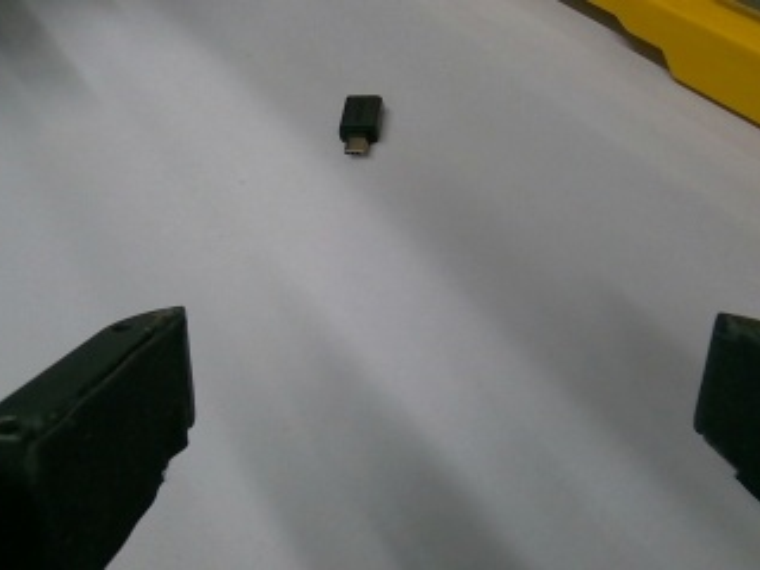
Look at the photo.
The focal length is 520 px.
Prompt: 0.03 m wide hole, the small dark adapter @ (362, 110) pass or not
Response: yes

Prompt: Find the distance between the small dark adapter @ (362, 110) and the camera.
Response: Approximately 19.5 cm.

